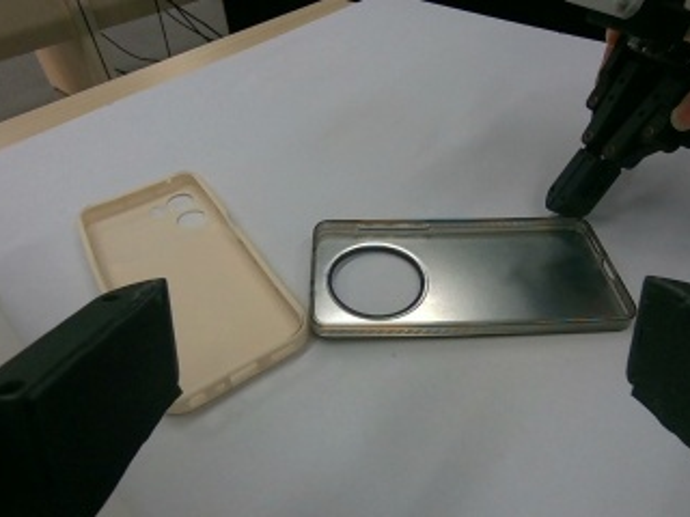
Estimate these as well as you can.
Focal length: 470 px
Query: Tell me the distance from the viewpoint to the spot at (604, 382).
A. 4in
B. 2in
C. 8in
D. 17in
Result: C
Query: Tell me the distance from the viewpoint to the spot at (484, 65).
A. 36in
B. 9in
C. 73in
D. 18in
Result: D
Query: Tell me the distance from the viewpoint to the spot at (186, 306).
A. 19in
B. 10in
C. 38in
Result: B
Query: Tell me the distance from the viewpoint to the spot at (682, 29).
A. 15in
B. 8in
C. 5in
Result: B
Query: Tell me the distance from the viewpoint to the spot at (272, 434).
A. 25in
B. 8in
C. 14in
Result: B
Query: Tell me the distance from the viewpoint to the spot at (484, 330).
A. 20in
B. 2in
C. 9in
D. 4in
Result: C
